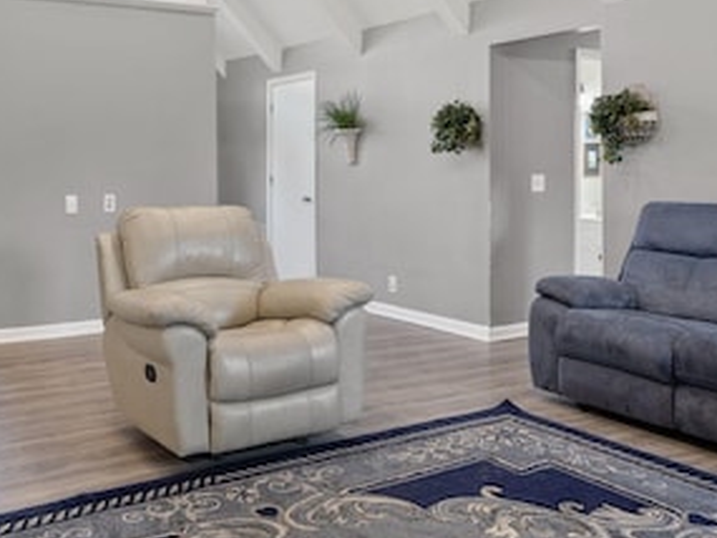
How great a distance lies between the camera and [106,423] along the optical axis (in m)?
3.53

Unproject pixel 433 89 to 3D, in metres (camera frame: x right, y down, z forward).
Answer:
(0.55, -1.40, 5.94)

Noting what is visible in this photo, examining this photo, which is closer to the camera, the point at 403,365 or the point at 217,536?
the point at 217,536

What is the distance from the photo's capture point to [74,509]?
263 cm

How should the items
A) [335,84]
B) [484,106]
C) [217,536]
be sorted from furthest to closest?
[335,84]
[484,106]
[217,536]

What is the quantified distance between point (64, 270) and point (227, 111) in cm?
359

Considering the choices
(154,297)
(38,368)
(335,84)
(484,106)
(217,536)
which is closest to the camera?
(217,536)

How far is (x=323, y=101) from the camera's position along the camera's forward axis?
6956 millimetres

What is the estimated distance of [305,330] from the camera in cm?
321

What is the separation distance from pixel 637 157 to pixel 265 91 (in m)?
3.95

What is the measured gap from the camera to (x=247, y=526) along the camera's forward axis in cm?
259

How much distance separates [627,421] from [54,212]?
12.2ft

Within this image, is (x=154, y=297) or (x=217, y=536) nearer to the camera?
(x=217, y=536)

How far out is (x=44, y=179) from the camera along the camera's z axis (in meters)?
5.02

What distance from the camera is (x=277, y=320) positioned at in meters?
3.43

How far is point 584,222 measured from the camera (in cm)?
699

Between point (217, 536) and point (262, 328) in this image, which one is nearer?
point (217, 536)

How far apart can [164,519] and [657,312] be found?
272 cm

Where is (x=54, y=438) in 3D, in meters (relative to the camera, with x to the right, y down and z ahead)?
(-1.35, 0.75, 3.29)

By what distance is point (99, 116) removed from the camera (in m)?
5.22

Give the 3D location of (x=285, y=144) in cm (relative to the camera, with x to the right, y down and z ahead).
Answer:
(-76, -126, 755)

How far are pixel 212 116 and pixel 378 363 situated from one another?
2.32m

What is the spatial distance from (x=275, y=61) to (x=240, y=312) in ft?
14.8
